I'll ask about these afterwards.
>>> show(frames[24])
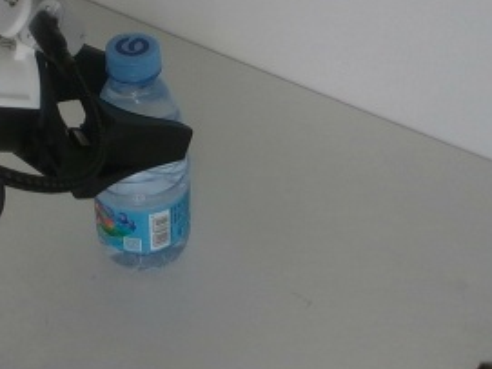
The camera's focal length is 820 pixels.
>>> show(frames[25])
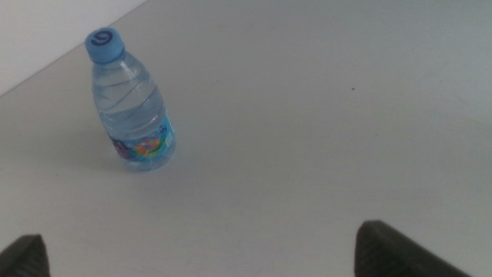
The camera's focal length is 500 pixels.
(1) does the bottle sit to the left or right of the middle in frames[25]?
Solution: left
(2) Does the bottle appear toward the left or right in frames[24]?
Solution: left
